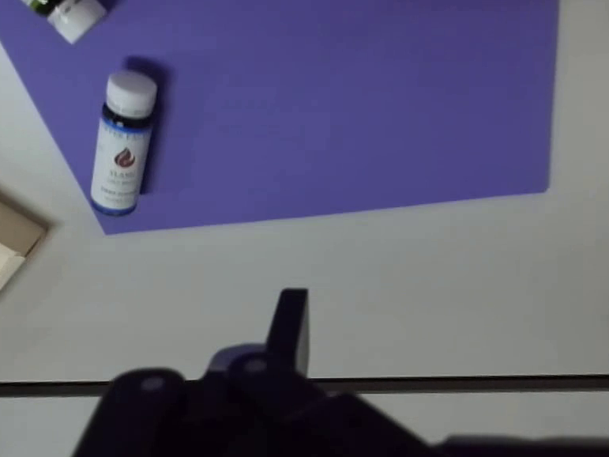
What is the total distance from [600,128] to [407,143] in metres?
0.100

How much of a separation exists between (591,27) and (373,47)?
10.2 centimetres

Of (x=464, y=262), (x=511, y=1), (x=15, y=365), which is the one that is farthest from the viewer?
(x=15, y=365)

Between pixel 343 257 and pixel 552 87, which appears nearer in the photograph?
pixel 552 87

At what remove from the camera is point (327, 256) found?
360mm

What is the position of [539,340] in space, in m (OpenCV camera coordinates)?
(0.164, 0.078, 0.389)

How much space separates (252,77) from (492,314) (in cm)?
21.8

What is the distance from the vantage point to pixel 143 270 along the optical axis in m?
0.384

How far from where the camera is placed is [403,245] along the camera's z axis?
0.349 m

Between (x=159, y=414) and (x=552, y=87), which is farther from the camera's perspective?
(x=552, y=87)

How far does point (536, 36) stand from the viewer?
26.7cm

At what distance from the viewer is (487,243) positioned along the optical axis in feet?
1.126

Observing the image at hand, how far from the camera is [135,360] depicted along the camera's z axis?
0.440 m

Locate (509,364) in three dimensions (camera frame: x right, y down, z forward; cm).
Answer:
(15.0, 9.9, 40.7)

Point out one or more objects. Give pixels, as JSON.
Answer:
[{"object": "blue band", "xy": [121, 149]}]

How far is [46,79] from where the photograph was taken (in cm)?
30.9

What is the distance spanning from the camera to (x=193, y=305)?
15.69 inches

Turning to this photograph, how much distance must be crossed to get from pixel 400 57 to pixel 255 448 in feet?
0.704
